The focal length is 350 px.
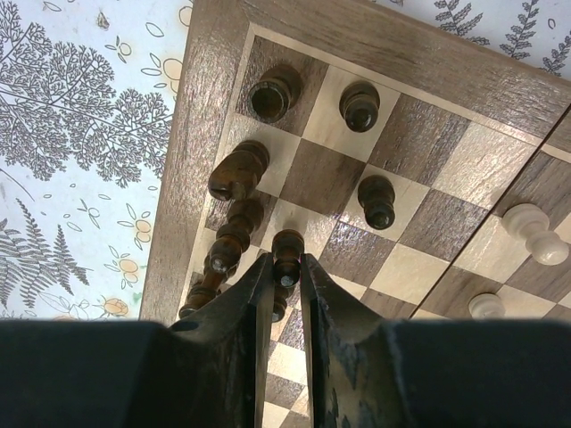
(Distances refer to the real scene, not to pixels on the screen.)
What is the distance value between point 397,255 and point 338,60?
9.3cm

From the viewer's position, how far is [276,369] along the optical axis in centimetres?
22.3

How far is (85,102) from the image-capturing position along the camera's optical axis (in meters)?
0.178

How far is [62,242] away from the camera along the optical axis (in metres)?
0.227

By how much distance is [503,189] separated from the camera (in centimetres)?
14.6

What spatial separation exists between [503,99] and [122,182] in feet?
0.623

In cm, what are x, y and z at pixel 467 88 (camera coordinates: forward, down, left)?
(12.9, -4.8, -6.7)

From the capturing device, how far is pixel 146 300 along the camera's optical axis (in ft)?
0.686

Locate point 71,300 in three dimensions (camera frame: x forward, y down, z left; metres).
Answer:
(0.255, 0.061, 0.160)

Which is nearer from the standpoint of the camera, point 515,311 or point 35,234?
point 515,311

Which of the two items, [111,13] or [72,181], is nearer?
[111,13]

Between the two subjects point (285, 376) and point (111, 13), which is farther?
point (285, 376)

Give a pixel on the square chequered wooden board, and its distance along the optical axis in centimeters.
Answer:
(203, 107), 14.7 centimeters

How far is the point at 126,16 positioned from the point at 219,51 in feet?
0.186

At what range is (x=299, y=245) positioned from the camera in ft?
0.505

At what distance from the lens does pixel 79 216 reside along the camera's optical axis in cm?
21.5

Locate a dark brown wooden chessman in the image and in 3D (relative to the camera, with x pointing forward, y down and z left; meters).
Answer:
[286,242], at (0.154, 0.011, 0.001)

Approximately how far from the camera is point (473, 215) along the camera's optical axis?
0.153 metres
